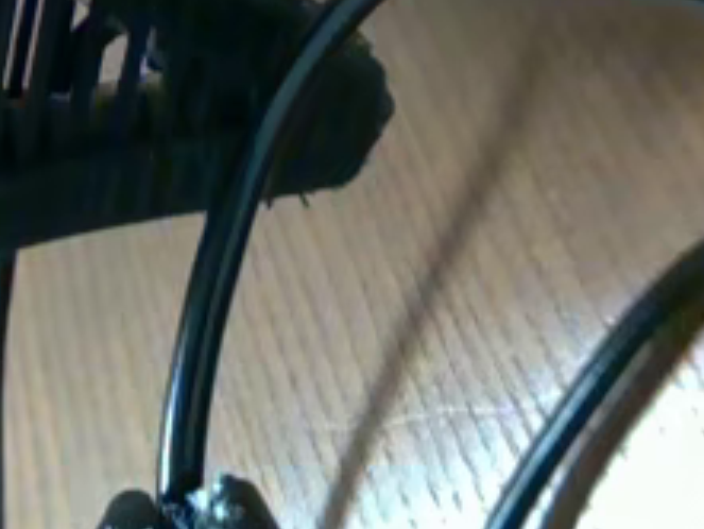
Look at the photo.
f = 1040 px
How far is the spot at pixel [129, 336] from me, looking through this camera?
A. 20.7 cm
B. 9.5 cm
A
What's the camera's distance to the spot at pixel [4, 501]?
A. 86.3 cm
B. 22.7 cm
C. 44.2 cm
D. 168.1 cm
B
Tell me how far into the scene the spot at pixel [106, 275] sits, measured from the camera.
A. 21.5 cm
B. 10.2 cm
A
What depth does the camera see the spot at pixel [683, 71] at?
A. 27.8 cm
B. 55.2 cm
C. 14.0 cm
C
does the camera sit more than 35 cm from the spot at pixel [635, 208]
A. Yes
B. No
B
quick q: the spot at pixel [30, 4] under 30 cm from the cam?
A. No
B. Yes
B
